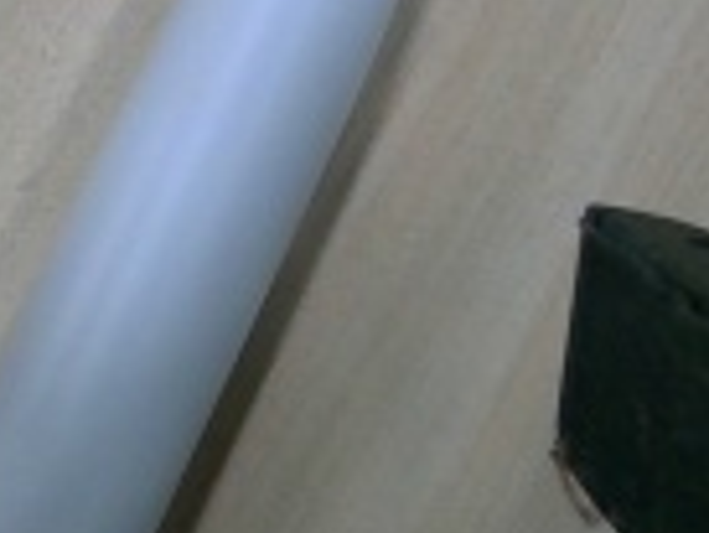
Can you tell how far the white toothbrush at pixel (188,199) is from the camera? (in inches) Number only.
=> 4.8
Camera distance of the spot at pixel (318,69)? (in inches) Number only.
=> 5.1
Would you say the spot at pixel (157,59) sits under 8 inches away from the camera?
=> Yes.
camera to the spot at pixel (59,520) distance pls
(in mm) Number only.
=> 117
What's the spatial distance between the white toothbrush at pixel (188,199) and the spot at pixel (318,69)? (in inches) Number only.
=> 0.9
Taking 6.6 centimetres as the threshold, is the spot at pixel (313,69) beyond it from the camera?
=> Yes.
